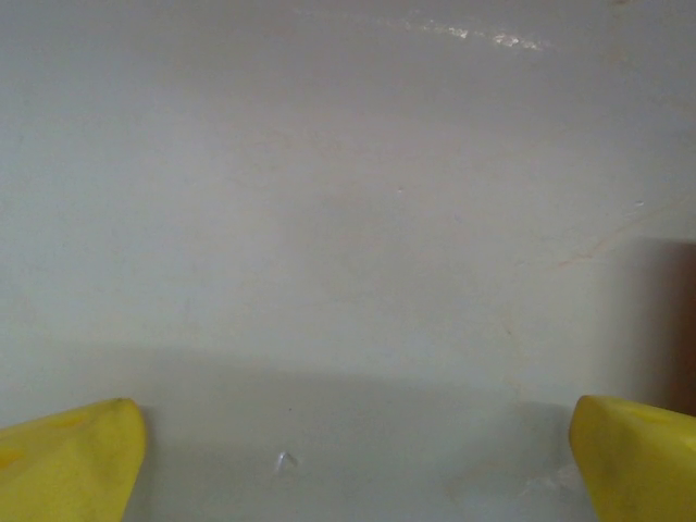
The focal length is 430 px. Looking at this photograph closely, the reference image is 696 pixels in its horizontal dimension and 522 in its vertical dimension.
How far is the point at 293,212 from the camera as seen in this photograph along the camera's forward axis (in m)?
0.10

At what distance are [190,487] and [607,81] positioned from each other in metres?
0.14

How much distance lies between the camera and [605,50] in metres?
0.10

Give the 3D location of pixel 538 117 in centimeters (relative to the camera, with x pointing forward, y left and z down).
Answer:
(9.7, -4.3, -3.2)

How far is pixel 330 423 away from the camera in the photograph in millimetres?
100

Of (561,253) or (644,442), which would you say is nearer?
(644,442)

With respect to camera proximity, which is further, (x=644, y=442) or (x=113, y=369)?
(x=113, y=369)

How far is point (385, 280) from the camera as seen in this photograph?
9.8cm

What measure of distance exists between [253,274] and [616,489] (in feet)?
0.28

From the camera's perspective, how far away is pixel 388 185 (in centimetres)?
9.7

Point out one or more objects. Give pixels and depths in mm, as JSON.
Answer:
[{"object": "table", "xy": [359, 458], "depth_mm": 101}]

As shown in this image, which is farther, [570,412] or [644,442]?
[570,412]

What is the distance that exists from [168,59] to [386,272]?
2.71 inches

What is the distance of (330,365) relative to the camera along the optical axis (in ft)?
0.33

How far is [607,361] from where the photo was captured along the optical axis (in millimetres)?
100

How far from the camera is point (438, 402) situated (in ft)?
0.33

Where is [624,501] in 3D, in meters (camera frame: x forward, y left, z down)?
(0.077, -0.050, 0.044)

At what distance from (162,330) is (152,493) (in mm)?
39
